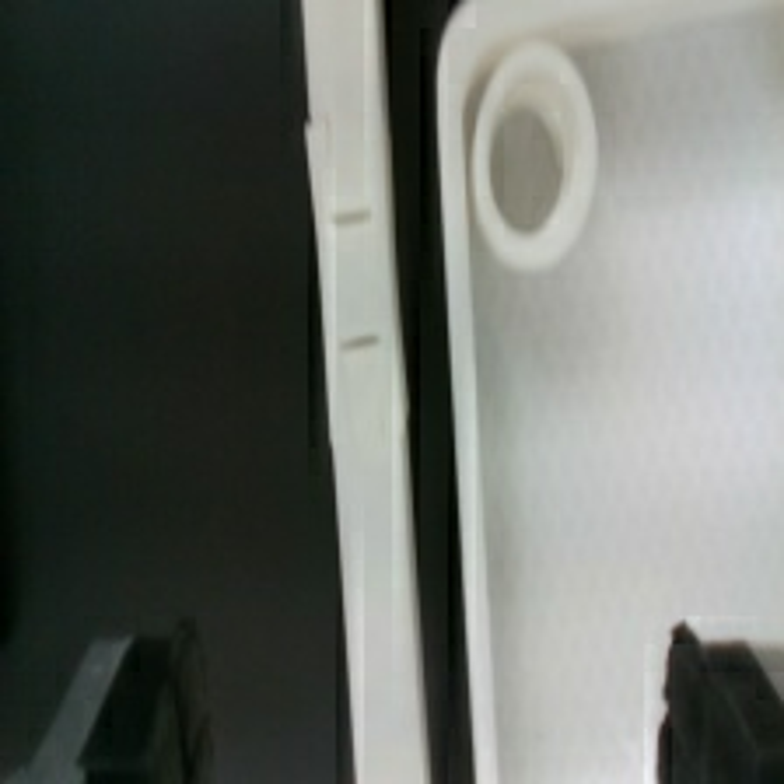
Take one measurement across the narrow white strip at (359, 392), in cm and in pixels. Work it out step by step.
True span: about 2.1 cm
Opposite edges: (330, 394), (404, 389)
Apparent span = sqrt((404 - 330)^2 + (394 - 389)^2) = 74 px
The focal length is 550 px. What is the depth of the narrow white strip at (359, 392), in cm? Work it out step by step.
Distance = focal length * true span / apparent span = 550 * 2.1 / 74 = 15.6 cm
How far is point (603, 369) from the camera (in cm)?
18.0
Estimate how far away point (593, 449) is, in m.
0.18
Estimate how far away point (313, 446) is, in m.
0.19
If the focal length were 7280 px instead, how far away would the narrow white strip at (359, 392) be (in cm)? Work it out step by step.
Distance = focal length * true span / apparent span = 7280 * 2.1 / 74 = 206.6 cm
